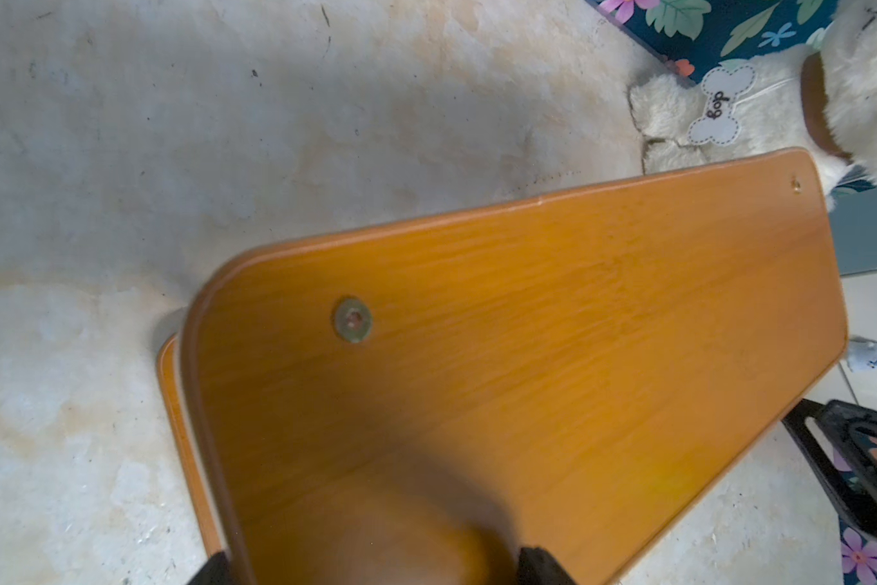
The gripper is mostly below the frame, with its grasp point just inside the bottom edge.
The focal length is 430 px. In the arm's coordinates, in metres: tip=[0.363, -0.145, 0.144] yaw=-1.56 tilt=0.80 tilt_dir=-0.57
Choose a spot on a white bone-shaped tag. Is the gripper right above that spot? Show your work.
White bone-shaped tag: pixel (717, 129)
Spot straight below the gripper: (386, 570)
Error right in the image ≈ 0.344 m
Error up in the image ≈ 0.242 m
Image right, in the arm's axes = (cos(yaw), sin(yaw)) = (cos(-1.56), sin(-1.56)) = (0.011, -1.000)
Image up, in the arm's axes = (-sin(yaw), cos(yaw)) = (1.000, 0.011)
Move = error right × image right + error up × image up = 0.344 × (0.011, -1.000) + 0.242 × (1.000, 0.011) = (0.246, -0.341) m
New position = tip + move = (0.363, -0.145) + (0.246, -0.341) = (0.609, -0.486) m
Distance to move = √(0.246² + (-0.341)²) = 0.420 m
Lined up (within 0.02 m)? 0.420 ≥ 0.02, so no
